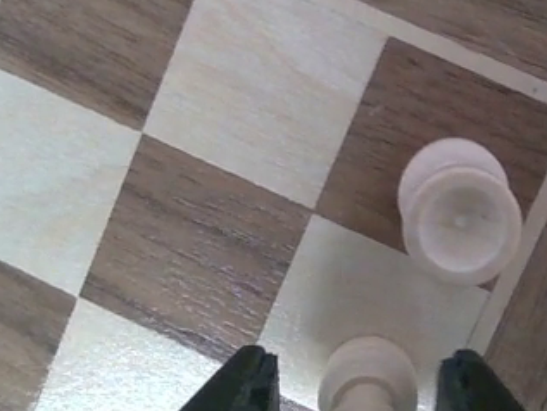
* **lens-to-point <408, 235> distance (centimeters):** 7.5
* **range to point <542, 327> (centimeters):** 10.3
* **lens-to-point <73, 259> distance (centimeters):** 11.8
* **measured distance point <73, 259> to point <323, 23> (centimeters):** 5.7
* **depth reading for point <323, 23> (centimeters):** 10.3
